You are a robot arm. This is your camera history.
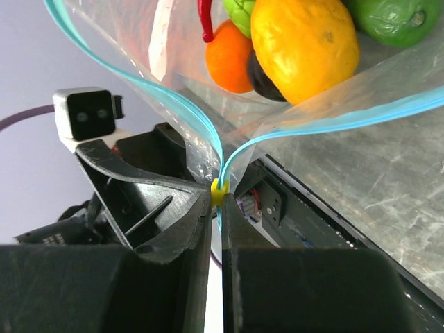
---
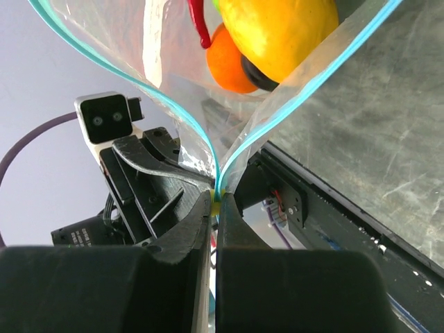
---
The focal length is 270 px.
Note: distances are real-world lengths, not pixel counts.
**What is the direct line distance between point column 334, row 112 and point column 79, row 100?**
9.1 inches.

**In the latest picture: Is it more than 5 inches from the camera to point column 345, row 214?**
Yes.

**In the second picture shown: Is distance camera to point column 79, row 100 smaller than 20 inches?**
Yes.

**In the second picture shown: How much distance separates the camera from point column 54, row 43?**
19.4 inches.

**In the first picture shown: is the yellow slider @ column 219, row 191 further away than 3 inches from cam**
Yes.

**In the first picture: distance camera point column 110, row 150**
8.1 inches.

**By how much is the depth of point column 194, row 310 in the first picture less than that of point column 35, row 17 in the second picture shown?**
15.0 inches.

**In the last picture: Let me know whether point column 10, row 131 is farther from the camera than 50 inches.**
No.

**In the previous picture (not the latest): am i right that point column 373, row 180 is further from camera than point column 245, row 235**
Yes.

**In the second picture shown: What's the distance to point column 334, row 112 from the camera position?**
9.9 inches.

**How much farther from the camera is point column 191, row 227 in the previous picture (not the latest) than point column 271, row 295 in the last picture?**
2.6 inches.

